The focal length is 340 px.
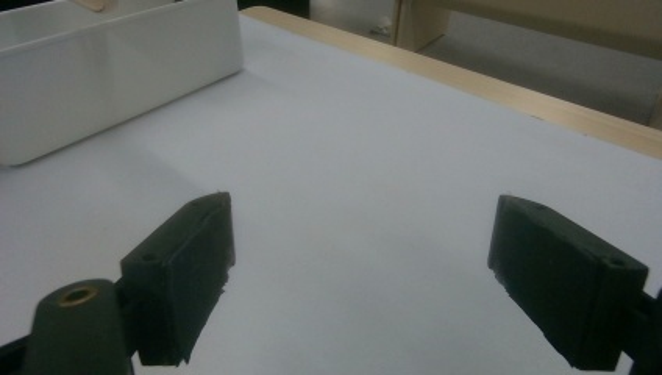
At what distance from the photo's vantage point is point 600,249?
0.069m

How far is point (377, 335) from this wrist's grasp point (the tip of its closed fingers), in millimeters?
115

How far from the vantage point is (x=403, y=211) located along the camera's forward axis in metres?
0.260

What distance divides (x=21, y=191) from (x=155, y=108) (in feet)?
0.456

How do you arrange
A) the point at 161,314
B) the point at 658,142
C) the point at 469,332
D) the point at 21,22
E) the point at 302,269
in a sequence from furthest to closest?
the point at 658,142
the point at 21,22
the point at 302,269
the point at 469,332
the point at 161,314

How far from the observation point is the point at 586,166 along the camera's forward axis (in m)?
0.292

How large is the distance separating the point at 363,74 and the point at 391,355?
1.061ft

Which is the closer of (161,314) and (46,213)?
(161,314)

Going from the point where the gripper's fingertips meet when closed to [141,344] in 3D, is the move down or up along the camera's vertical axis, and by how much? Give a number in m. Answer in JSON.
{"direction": "down", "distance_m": 0.023}

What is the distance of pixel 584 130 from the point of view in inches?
14.32

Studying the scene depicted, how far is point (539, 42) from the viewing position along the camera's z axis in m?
2.071

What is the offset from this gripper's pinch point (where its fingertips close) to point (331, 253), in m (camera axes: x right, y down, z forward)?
(-0.008, 0.037, 0.122)

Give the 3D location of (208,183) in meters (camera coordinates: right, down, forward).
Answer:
(-0.101, -0.004, 0.283)

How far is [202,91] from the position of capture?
0.385 meters

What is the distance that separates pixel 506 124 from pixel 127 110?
1.242 ft

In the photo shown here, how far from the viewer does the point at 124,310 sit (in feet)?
0.215

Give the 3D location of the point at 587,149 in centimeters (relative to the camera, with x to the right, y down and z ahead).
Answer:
(23.7, -3.6, 30.8)

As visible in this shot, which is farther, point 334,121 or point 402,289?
point 334,121

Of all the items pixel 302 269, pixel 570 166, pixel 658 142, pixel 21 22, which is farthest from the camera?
pixel 658 142

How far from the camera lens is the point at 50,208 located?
26.5 centimetres

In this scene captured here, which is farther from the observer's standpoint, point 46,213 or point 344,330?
point 46,213

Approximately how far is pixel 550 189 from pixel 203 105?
13.43 inches

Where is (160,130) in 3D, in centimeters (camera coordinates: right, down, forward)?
(-16.9, -5.8, 33.5)

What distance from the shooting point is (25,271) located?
0.745ft

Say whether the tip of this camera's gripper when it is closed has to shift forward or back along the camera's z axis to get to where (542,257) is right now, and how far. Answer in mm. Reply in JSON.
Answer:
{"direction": "back", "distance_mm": 34}

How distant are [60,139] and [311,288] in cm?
27.1

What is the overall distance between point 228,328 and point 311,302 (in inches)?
2.01
